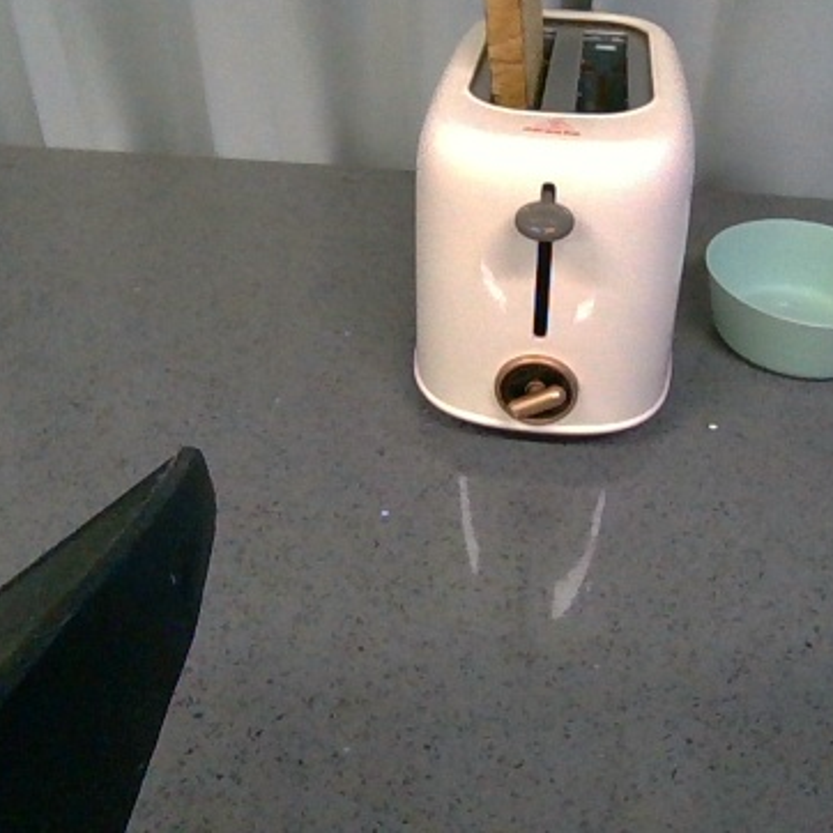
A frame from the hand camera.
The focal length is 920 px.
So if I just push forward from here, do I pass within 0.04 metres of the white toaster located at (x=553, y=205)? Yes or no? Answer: No.
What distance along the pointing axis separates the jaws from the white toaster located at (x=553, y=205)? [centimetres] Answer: 26.3 centimetres.
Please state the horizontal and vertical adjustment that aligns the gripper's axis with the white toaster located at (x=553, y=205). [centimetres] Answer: 1.8 centimetres to the right, 8.6 centimetres down.
